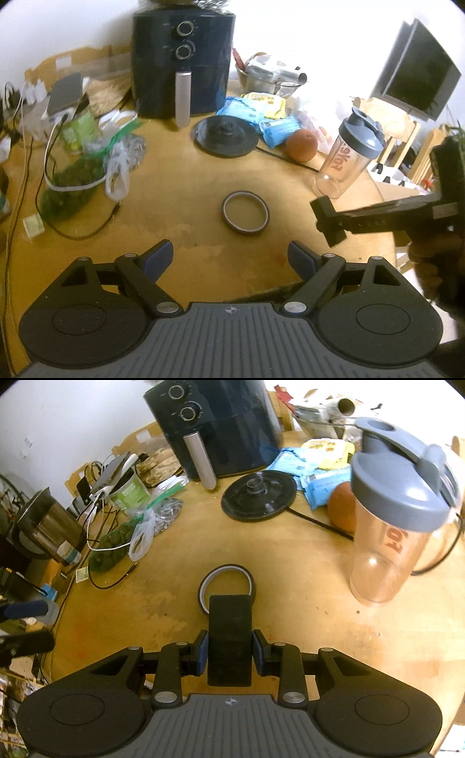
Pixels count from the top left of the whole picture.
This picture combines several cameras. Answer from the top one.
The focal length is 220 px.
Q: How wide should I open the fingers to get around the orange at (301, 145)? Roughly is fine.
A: 8 cm
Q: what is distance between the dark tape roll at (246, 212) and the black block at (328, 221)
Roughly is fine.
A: 18 cm
